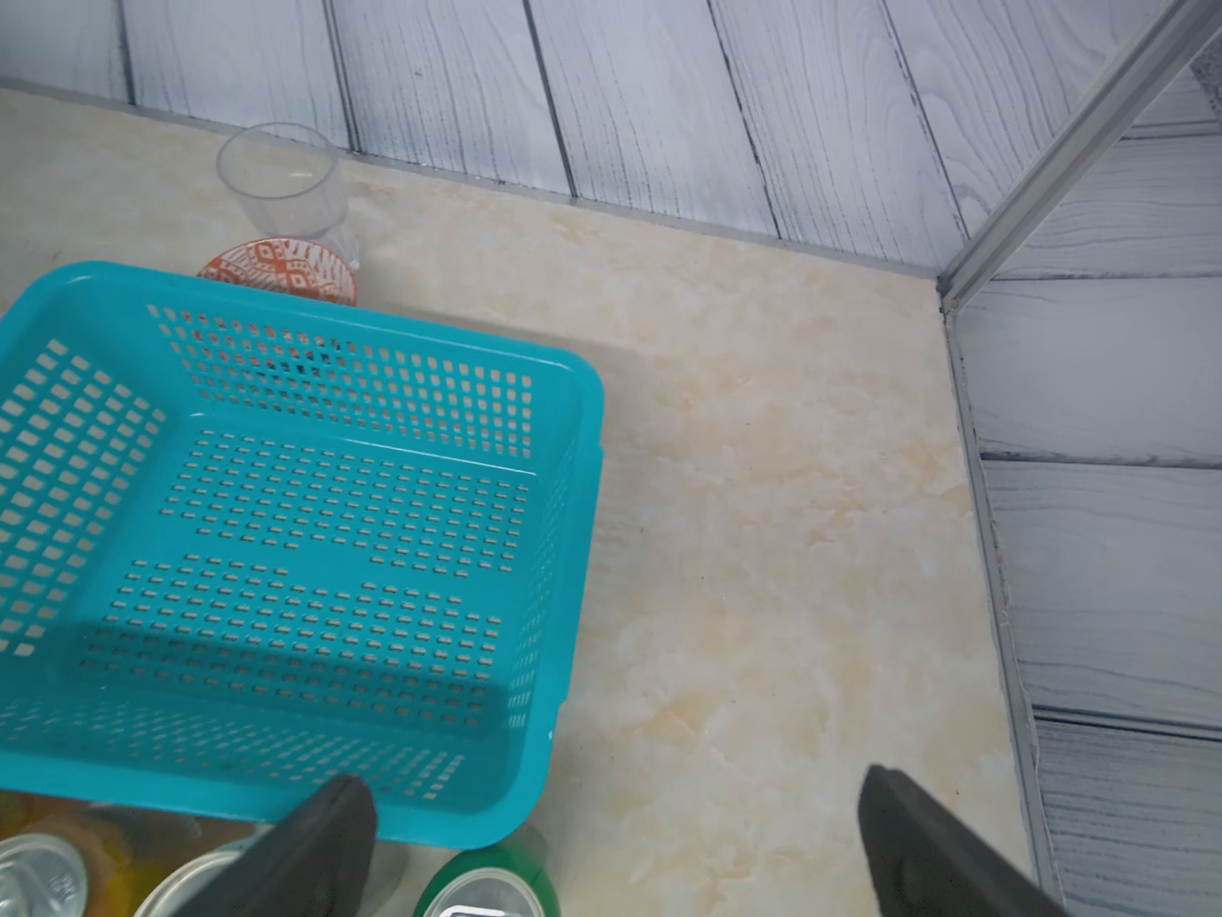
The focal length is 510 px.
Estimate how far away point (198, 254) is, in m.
0.45
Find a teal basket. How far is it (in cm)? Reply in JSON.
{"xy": [245, 507], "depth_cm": 37.1}
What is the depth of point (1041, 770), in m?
0.39
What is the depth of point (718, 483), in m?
0.43
